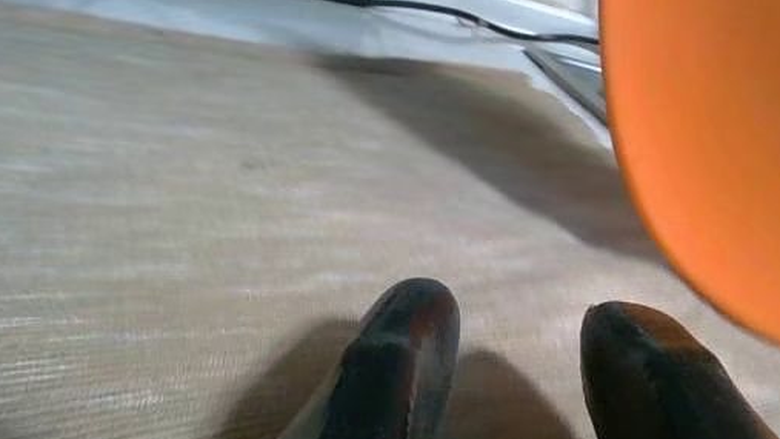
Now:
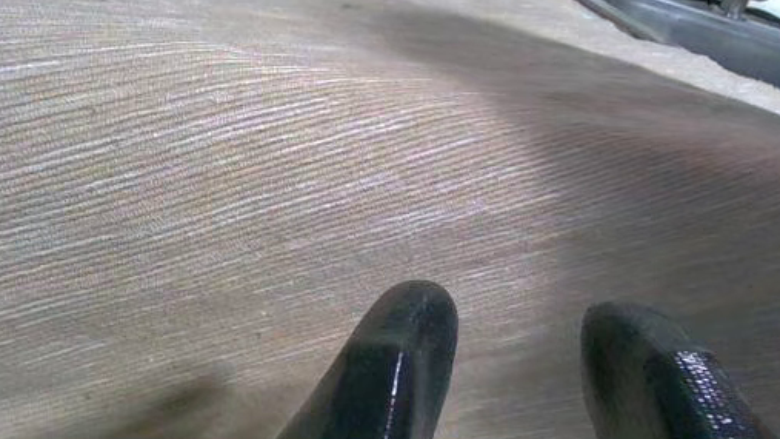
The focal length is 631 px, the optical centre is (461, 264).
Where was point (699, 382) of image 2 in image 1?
on the gripper
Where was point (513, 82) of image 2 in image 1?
hidden
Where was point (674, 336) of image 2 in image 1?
on the gripper
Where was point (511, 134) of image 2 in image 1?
moved
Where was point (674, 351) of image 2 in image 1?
on the gripper
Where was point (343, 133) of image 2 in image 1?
moved
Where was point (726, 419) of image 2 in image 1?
on the gripper
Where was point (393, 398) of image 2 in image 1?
on the gripper
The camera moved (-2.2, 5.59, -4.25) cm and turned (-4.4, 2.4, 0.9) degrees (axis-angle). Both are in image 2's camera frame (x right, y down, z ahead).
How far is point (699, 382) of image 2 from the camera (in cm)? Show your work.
Match in image 1: it moves with the camera, so can't triangulate
Depth ≈ 7.0 cm
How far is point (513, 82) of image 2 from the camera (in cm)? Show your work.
Match in image 1: hidden, so can't triangulate
Depth ≈ 16.4 cm
